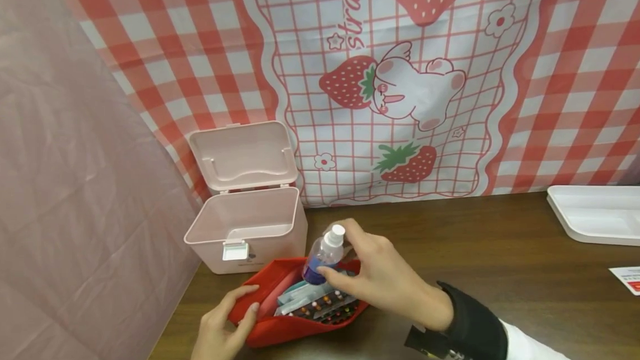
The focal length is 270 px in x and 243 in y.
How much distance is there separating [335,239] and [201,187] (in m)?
0.454

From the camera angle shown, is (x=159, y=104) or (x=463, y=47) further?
(x=159, y=104)

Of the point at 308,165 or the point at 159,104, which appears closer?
the point at 159,104

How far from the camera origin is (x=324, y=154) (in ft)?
1.975

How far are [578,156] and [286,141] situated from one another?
1.999 ft

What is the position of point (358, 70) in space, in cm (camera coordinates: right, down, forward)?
(6.7, -21.0, 47.1)

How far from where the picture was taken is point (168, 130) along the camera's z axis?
0.542 m

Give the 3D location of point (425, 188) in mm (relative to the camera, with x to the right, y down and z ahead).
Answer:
(257, 24, 661)

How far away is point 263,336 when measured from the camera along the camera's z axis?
0.386 metres

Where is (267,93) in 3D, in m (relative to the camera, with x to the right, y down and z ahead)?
(-0.103, -0.186, 0.532)

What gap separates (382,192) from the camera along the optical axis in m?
0.669

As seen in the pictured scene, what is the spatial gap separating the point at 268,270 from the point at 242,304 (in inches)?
2.39

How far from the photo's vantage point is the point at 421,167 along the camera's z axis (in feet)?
2.000

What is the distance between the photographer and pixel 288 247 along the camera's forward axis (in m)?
0.508

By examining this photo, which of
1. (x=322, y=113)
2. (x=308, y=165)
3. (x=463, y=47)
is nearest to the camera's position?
(x=463, y=47)

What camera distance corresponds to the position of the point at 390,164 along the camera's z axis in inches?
22.69

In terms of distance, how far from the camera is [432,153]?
579 mm

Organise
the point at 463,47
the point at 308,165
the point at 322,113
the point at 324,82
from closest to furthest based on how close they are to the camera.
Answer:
the point at 463,47 < the point at 324,82 < the point at 322,113 < the point at 308,165

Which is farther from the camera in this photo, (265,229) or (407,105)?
(265,229)

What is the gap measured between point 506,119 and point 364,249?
45.0 centimetres

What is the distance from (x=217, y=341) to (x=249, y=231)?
1.176 ft

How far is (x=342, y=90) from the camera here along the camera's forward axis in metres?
0.502

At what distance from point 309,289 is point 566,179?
2.020 feet
